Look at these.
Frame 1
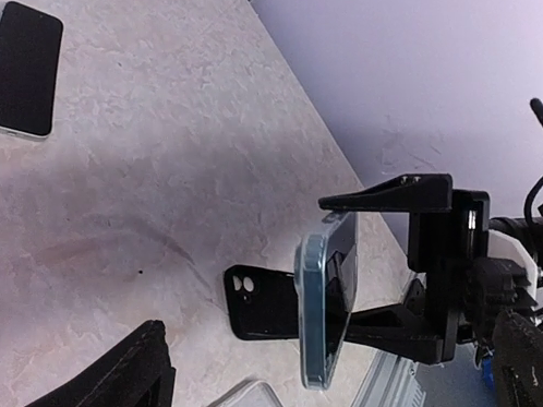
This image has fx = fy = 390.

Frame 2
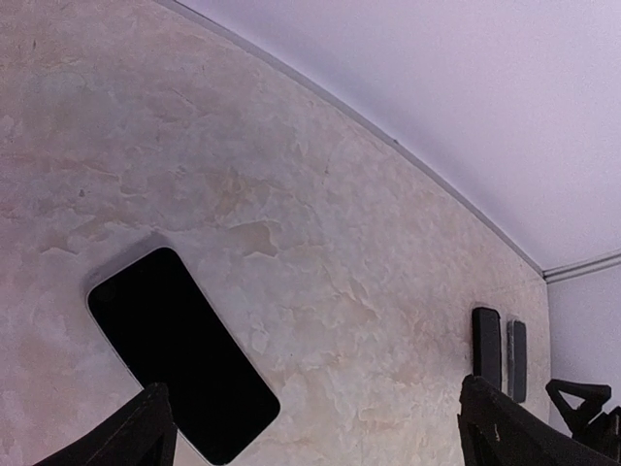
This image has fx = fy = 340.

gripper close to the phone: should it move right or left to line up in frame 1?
left
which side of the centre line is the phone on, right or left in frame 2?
left
